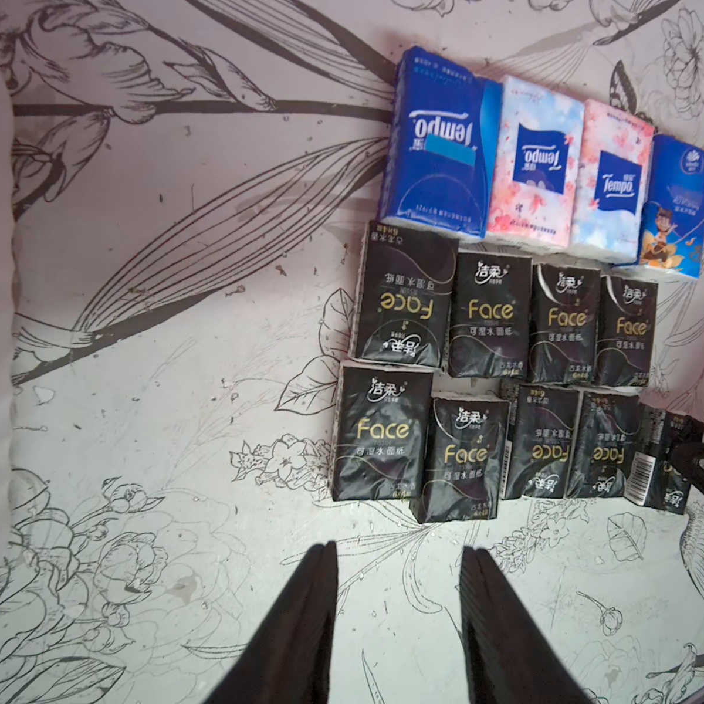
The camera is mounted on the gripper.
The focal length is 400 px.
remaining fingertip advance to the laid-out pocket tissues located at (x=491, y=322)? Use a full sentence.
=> The axial distance from the jaws to the laid-out pocket tissues located at (x=491, y=322) is 128 millimetres.
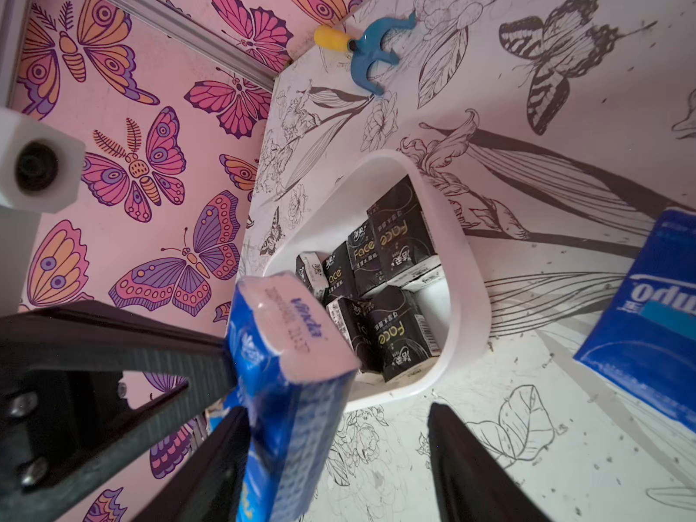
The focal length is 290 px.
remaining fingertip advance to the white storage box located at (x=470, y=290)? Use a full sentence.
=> The axial distance from the jaws to the white storage box located at (x=470, y=290) is 84 millimetres.
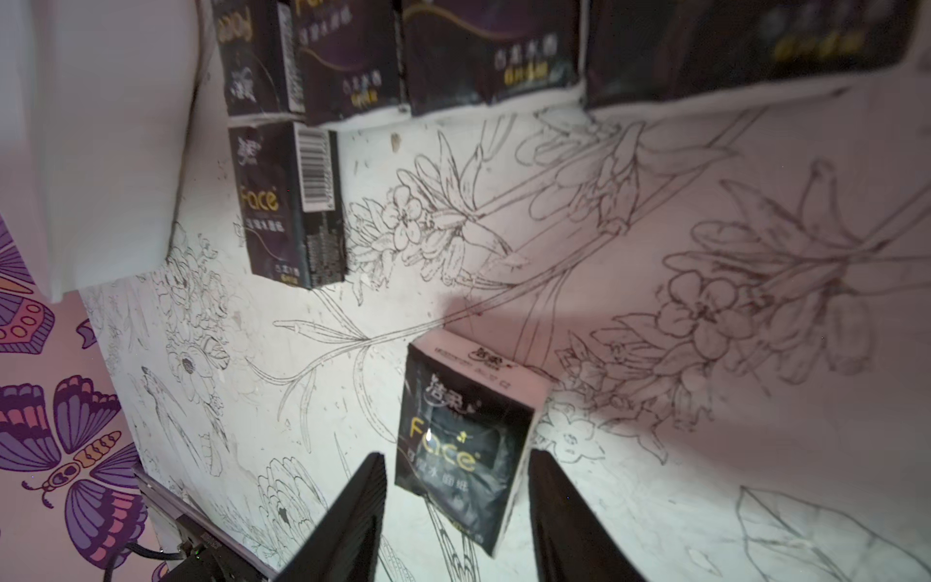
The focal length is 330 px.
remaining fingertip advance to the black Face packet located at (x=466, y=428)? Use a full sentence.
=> The axial distance from the jaws to the black Face packet located at (x=466, y=428) is 12 millimetres.
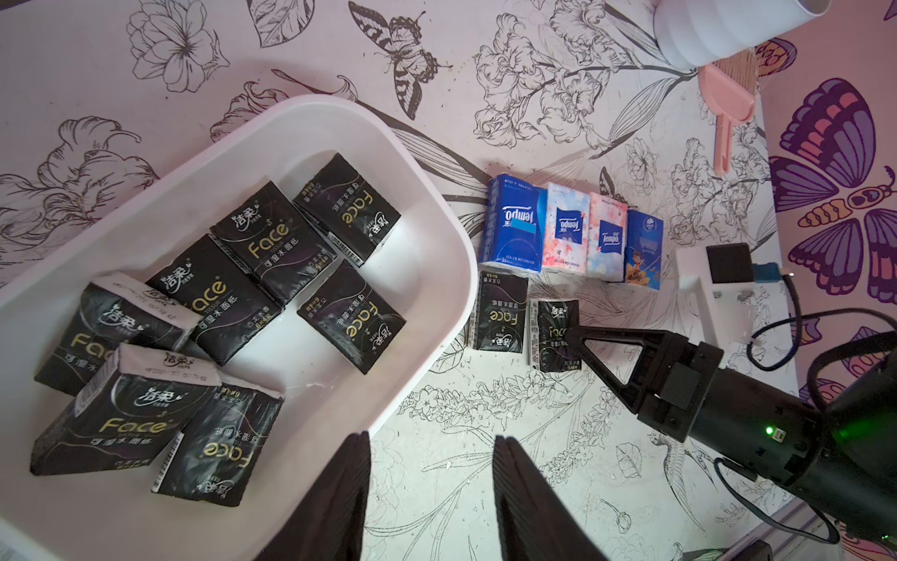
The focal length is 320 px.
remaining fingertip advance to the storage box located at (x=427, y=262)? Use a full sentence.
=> The axial distance from the jaws to the storage box located at (x=427, y=262) is 169 millimetres.
